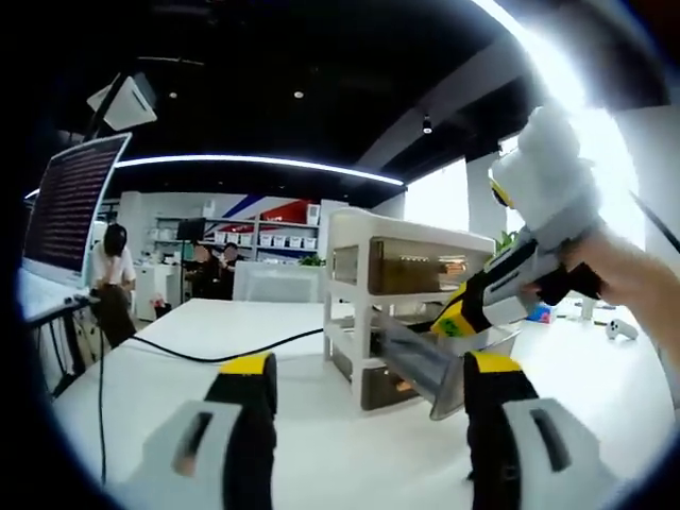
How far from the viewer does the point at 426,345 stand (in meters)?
0.163

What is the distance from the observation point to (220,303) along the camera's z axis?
743mm

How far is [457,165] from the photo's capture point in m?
2.988

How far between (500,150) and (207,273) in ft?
15.432

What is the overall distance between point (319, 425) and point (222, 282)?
11.802ft

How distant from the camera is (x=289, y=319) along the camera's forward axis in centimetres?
66.5

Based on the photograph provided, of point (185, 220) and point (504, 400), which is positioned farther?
point (185, 220)

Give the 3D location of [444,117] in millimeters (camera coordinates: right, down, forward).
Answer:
(1009, -1765, 2188)

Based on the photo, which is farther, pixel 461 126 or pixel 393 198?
pixel 393 198

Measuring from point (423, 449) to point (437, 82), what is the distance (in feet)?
8.361

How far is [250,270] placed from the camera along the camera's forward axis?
0.936 m

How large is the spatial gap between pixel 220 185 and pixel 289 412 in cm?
559.2

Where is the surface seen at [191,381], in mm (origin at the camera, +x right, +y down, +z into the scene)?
(-239, 168, 211)

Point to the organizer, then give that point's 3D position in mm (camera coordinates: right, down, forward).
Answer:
[409,287], at (52, 28, 242)

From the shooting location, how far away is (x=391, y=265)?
0.768 ft

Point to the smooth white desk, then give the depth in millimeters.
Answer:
(191, 351), 303 millimeters

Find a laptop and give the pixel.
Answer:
(66, 207)

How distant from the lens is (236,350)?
362mm

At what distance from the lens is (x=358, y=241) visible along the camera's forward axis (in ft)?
0.808

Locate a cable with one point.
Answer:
[209, 360]

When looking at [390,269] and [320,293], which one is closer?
[390,269]
